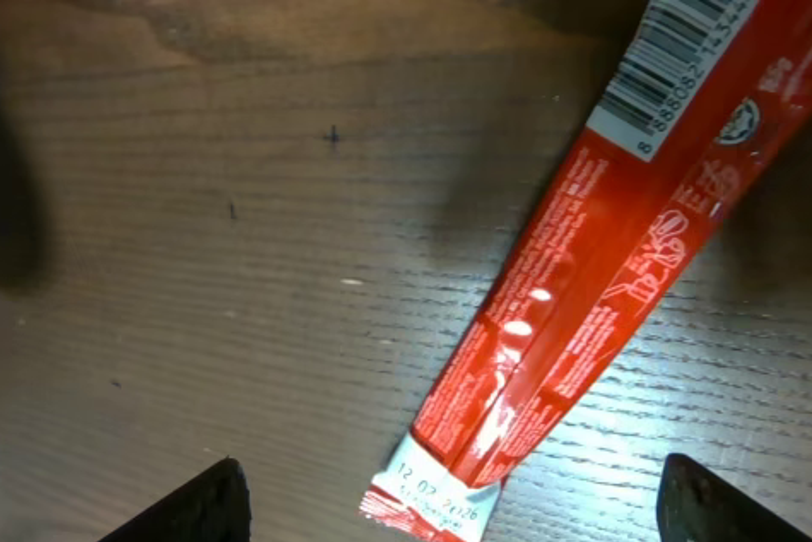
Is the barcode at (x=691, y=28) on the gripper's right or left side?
right
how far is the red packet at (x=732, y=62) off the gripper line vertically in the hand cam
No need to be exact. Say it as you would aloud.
seven centimetres up
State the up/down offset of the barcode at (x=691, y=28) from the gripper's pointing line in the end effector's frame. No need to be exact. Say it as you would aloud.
seven centimetres up
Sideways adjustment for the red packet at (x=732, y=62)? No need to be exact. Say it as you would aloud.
five centimetres to the right
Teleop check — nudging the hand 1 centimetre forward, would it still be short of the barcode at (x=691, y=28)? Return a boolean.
true
